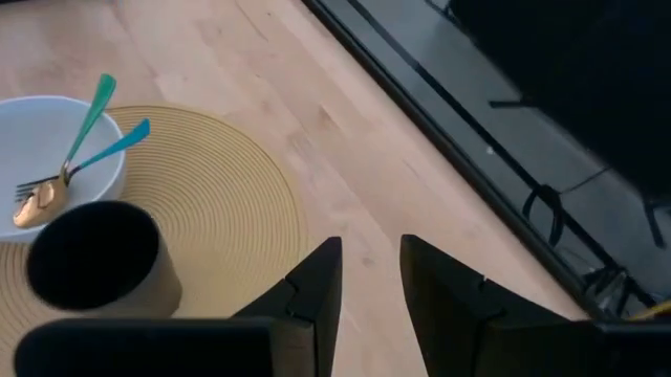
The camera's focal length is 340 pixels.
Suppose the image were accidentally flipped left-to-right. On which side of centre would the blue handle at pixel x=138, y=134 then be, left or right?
Right.

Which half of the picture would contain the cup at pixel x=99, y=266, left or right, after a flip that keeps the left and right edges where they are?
Left.

